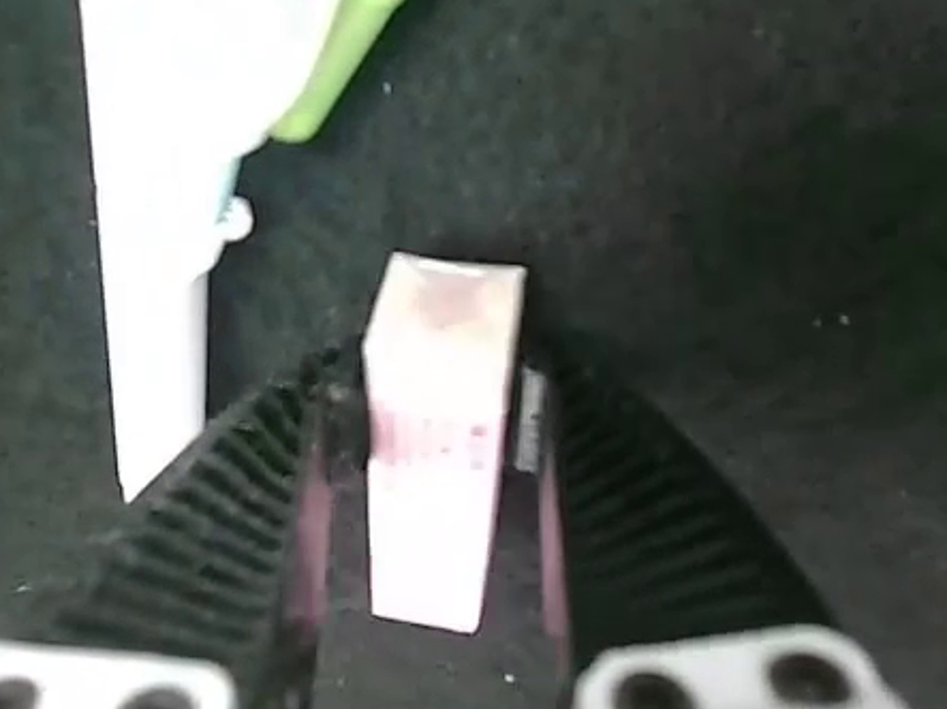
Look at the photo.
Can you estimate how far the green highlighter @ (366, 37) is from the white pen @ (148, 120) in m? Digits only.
0.027
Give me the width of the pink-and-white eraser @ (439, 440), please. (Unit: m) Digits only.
0.017
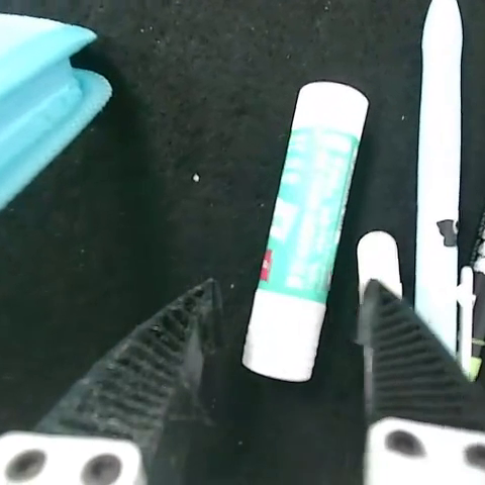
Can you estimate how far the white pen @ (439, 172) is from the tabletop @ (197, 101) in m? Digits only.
0.081
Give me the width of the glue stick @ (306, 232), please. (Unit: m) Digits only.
0.021
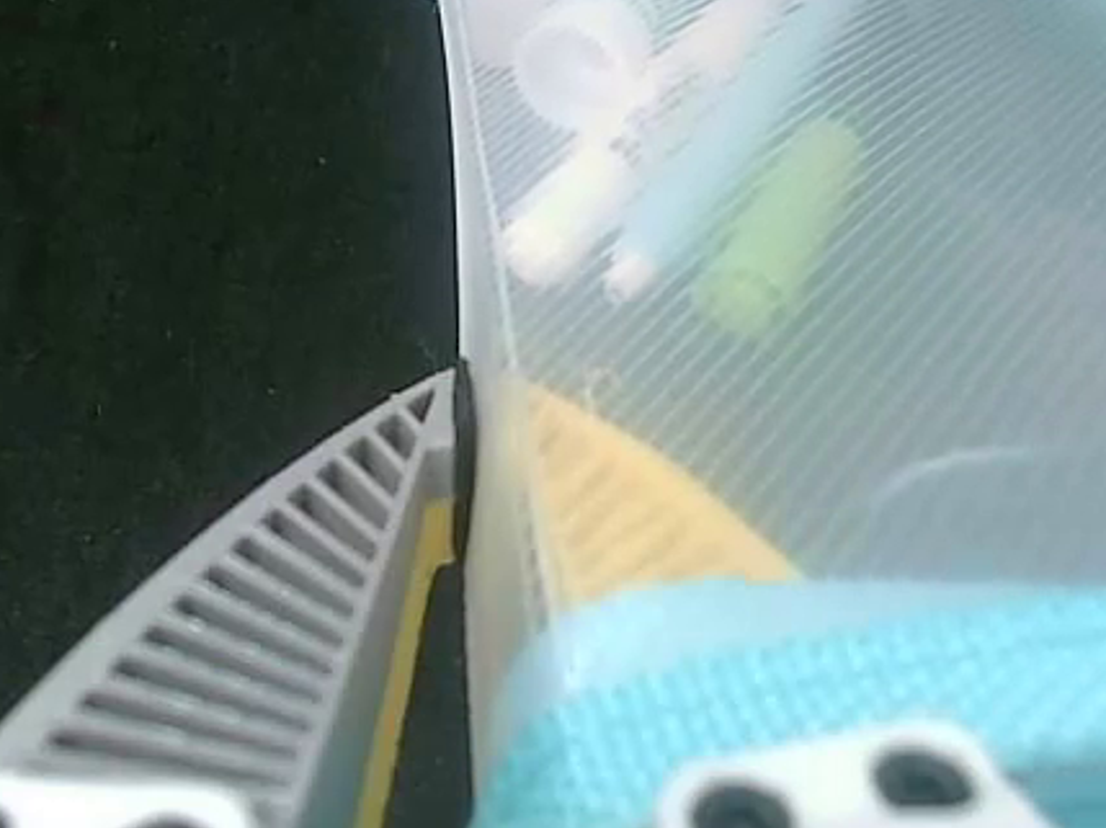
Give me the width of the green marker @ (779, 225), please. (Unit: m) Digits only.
0.018
